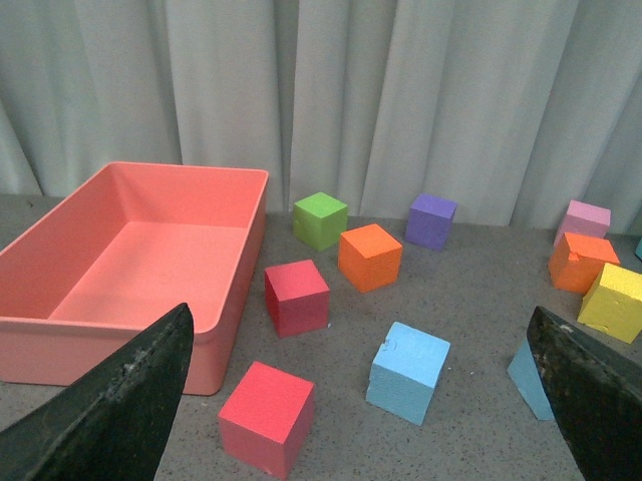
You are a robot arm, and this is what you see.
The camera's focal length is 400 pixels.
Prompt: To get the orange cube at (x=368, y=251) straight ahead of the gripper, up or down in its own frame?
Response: down

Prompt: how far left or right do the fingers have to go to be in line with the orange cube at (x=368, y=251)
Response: 5 cm to the right

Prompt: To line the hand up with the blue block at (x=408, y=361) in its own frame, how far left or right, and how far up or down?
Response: 7 cm to the right; 21 cm down

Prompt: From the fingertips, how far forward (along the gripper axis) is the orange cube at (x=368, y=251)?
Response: ~36 cm

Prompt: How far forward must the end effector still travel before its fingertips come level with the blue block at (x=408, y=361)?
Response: ~19 cm

